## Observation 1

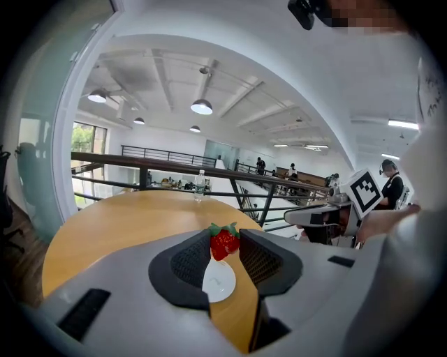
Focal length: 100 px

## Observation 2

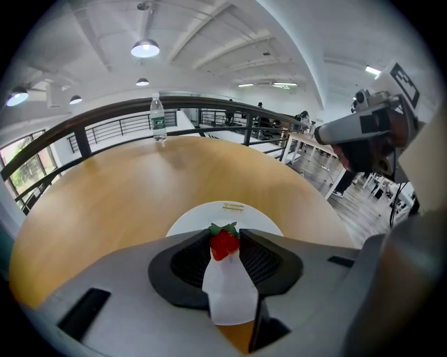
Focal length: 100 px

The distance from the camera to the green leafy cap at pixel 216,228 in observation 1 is 0.3 feet.
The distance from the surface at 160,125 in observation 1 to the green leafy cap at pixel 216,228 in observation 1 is 21.2 feet.
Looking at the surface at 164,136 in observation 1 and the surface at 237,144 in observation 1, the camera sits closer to the surface at 164,136 in observation 1.
